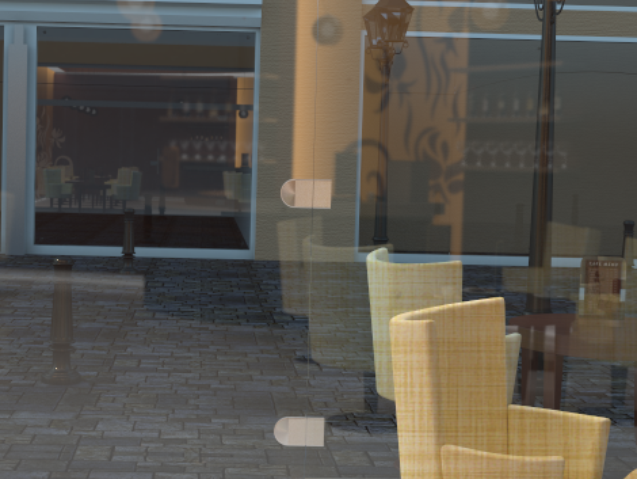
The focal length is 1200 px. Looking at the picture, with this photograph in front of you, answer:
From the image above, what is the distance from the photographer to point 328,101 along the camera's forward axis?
16.4 ft

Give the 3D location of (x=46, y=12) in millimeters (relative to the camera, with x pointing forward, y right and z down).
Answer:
(4853, -1116, -931)

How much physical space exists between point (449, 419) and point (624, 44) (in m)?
2.05

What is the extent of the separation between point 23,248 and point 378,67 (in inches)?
65.1

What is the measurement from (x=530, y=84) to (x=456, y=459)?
7.26 ft

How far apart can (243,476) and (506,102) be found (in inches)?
75.3

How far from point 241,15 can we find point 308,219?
0.88m

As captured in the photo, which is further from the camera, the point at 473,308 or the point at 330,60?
the point at 330,60

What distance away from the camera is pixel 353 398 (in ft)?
16.7

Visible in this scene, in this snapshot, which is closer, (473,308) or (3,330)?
(473,308)

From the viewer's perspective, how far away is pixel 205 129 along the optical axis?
4.95m

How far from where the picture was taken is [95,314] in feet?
16.3

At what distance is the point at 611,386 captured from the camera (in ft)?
17.0

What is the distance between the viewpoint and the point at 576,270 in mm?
5141

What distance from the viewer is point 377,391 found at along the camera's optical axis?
5.10 meters

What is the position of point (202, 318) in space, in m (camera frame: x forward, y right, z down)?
(5.00, -0.49, 0.33)

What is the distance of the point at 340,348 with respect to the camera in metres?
5.07

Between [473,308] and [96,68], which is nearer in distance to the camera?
[473,308]

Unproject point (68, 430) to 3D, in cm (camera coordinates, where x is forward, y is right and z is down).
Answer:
(498, -105, 80)

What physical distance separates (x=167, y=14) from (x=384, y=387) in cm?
180

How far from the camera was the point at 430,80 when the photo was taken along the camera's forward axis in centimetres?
503
